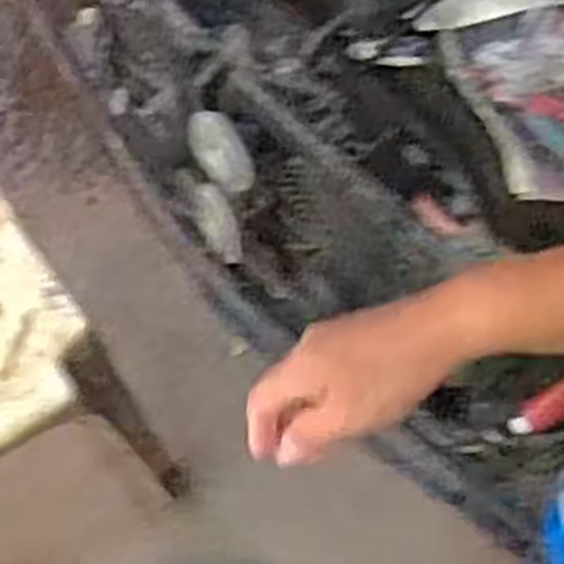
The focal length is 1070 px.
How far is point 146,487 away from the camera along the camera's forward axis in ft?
5.377

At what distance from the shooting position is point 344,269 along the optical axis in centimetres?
116.3

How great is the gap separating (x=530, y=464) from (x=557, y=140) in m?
0.358

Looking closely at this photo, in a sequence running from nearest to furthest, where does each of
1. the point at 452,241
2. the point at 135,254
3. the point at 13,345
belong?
the point at 452,241 → the point at 13,345 → the point at 135,254

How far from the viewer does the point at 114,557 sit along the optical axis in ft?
5.245

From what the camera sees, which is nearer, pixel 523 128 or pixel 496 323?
pixel 496 323

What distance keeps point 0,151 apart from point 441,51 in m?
1.134

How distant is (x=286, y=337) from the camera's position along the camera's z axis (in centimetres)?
127.0

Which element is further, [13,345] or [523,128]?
[13,345]

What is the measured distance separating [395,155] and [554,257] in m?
0.456

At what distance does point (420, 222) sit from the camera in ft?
3.297

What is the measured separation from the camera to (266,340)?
1.278 meters

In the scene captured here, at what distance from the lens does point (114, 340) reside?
1732mm

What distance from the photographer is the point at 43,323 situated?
128.5 cm

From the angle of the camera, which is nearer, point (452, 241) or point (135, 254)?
point (452, 241)

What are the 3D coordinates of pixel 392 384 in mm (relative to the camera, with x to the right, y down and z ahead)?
(63, 58, 602)

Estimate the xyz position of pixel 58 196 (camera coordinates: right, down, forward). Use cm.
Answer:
(-39.0, -15.1, 189.2)

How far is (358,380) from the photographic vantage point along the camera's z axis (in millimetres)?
610

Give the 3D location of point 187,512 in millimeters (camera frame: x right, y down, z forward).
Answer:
(-142, 349, 1638)

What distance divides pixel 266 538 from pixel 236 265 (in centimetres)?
55.0

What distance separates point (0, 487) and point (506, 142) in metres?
0.965

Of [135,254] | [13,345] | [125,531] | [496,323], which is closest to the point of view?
[496,323]

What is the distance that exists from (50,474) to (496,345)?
3.805 feet
